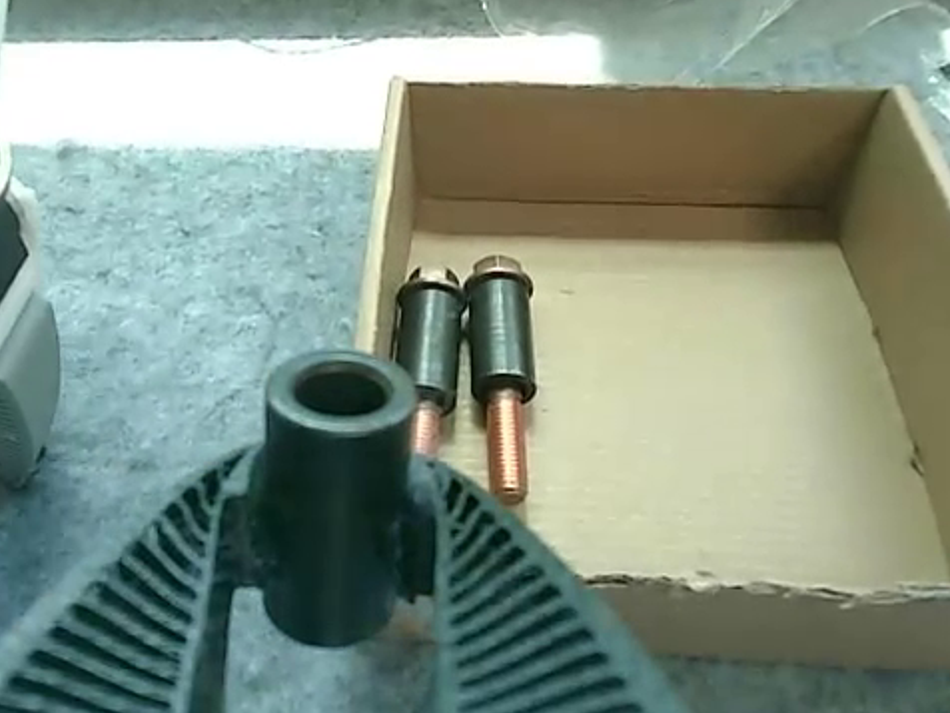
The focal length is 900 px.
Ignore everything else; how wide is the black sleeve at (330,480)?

roughly 0.019 metres

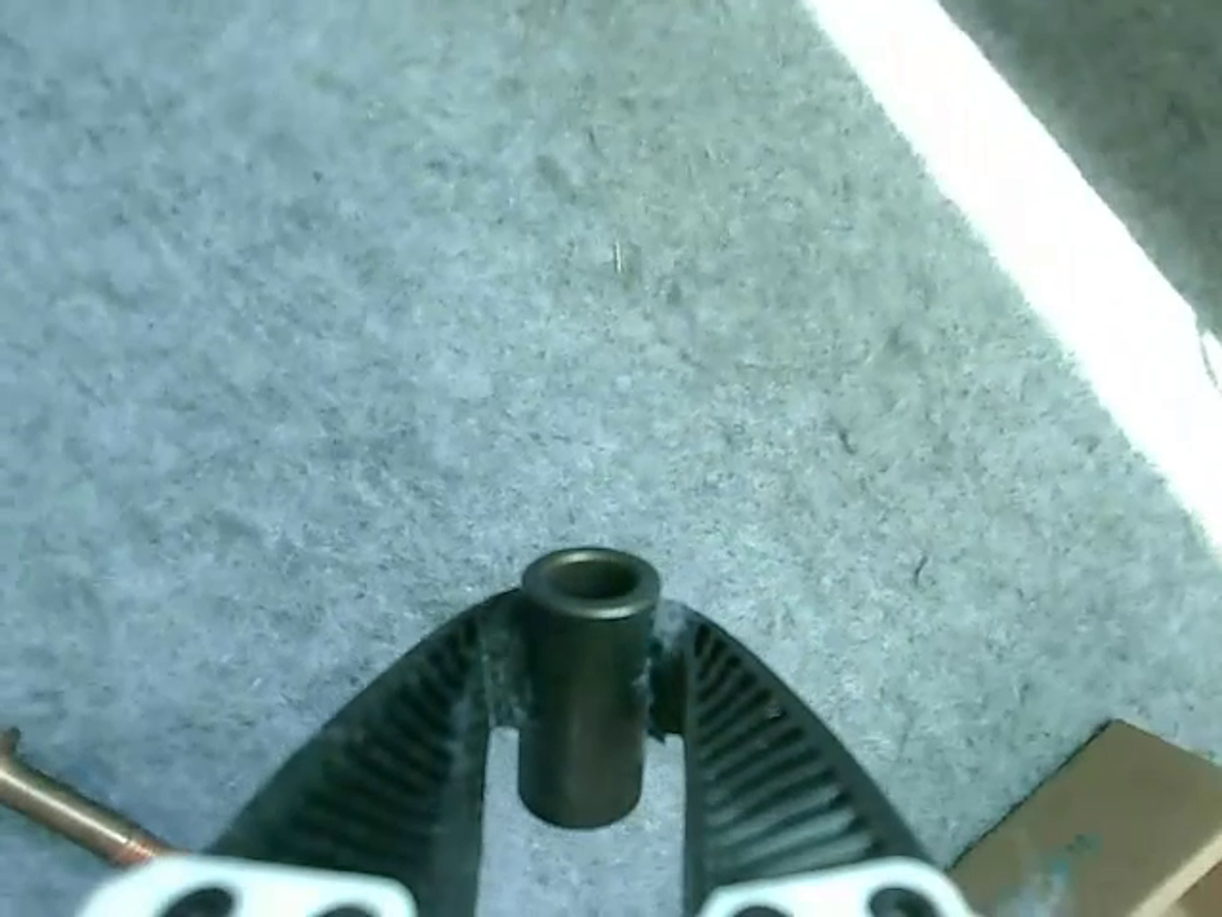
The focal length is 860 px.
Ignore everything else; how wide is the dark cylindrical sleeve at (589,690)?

roughly 0.018 metres

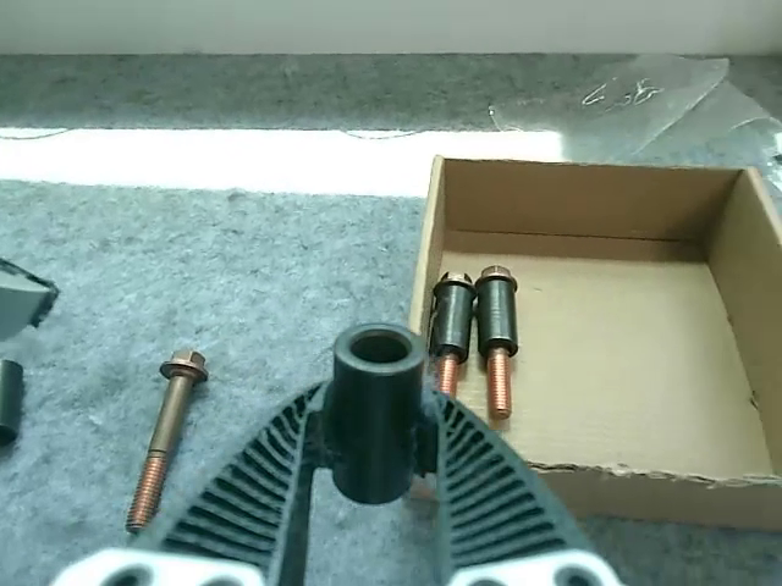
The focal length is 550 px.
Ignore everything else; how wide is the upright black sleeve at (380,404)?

roughly 0.019 metres

